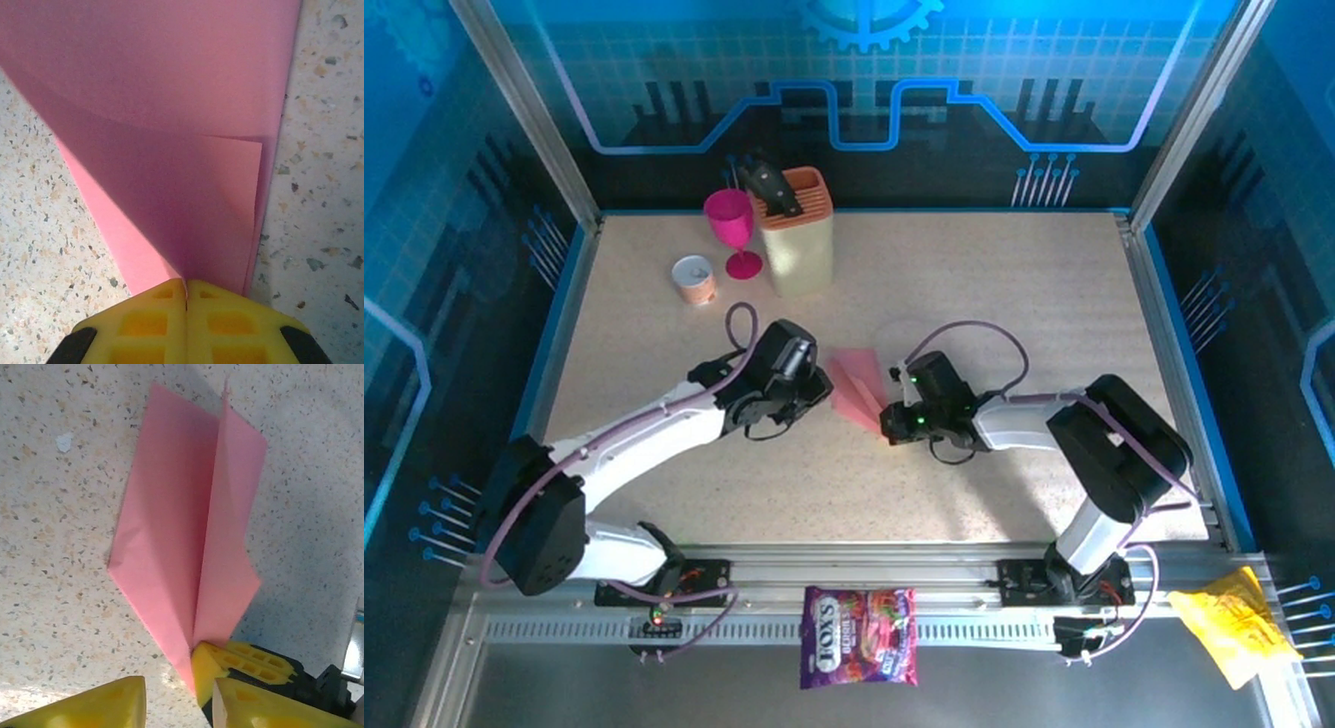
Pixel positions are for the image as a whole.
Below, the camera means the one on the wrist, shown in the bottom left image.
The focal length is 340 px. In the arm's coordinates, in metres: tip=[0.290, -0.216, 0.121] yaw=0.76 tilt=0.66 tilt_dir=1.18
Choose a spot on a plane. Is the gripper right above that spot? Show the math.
Plane: at (183, 520)
Spot straight below the gripper: (62, 598)
Offset right in the image: about 0.078 m
Offset up in the image: about 0.038 m
Image right, in the arm's axes = (cos(yaw), sin(yaw)) = (cos(0.76), sin(0.76)) = (0.725, 0.689)
Image up, in the arm's axes = (-sin(yaw), cos(yaw)) = (-0.689, 0.725)
Move = offset right * image right + offset up * image up = 0.078 * (0.725, 0.689) + 0.038 * (-0.689, 0.725) = (0.030, 0.081) m
Target = tip + move = (0.290, -0.216) + (0.030, 0.081) = (0.320, -0.135) m
Length of the move = sqrt(0.030^2 + 0.081^2) = 0.086 m
Lined up (within 0.02 m)? 0.086 >= 0.02, so no
